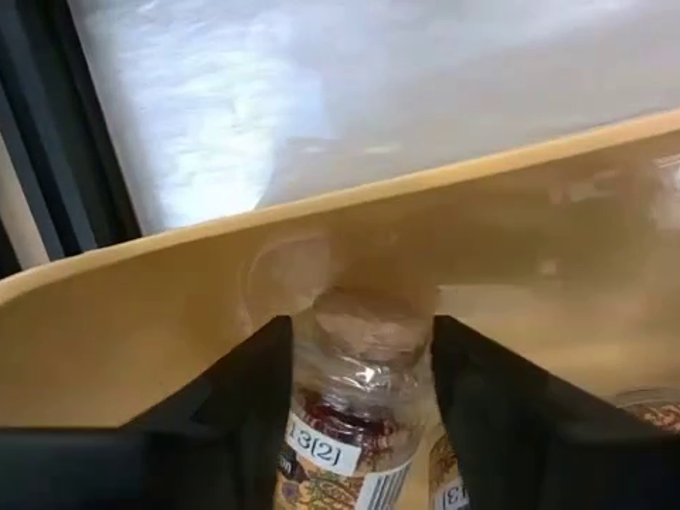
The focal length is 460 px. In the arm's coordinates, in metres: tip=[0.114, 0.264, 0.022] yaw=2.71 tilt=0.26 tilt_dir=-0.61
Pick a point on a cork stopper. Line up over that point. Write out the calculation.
Cork stopper: pixel (373, 325)
Going straight down, the gripper lands at: (366, 338)
Gap right in the picture ≈ 0.002 m
Gap up in the picture ≈ 0.005 m
Picture right, in the arm's axes = (cos(yaw), sin(yaw)) = (cos(2.71), sin(2.71)) = (-0.908, 0.418)
Picture up, in the arm's axes = (-sin(yaw), cos(yaw)) = (-0.418, -0.908)
Move = gap right × picture right + gap up × picture up = 0.002 × (-0.908, 0.418) + 0.005 × (-0.418, -0.908) = (-0.004, -0.004) m
Goal = tip + move = (0.114, 0.264) + (-0.004, -0.004) = (0.110, 0.260) m
Length of the move = √((-0.004)² + (-0.004)²) = 0.006 m
Lined up before the move (within 0.02 m)? 0.006 < 0.02, so yes
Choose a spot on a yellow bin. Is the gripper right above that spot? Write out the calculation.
Yellow bin: pixel (587, 240)
Going straight down, the gripper lands at: (366, 338)
Gap right in the picture ≈ 0.051 m
Gap up in the picture ≈ 0.021 m
Picture right, in the arm's axes = (cos(yaw), sin(yaw)) = (cos(2.71), sin(2.71)) = (-0.908, 0.418)
Picture up, in the arm's axes = (-sin(yaw), cos(yaw)) = (-0.418, -0.908)
Move = gap right × picture right + gap up × picture up = 0.051 × (-0.908, 0.418) + 0.021 × (-0.418, -0.908) = (-0.055, 0.002) m
Goal = tip + move = (0.114, 0.264) + (-0.055, 0.002) = (0.059, 0.266) m
Length of the move = √((-0.055)² + 0.002²) = 0.055 m
Lined up (within 0.02 m)? 0.055 ≥ 0.02, so no
